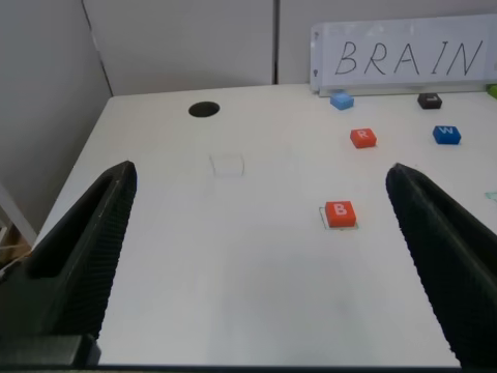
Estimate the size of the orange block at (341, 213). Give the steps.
Actual span ~ 3.3 cm
Opposite edges: (326, 215), (354, 213)
Span in pixels = sqrt((354 - 326)**2 + (215 - 213)**2) = 28 px
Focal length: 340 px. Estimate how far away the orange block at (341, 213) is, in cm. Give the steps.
Distance = focal length * actual span / span in pixels = 340 * 3.3 / 28 = 40.1 cm
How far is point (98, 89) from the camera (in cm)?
73.4
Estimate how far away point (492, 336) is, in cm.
7.2
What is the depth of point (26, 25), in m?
0.523
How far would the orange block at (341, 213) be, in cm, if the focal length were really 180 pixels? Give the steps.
Distance = focal length * actual span / span in pixels = 180 * 3.3 / 28 = 21.2 cm
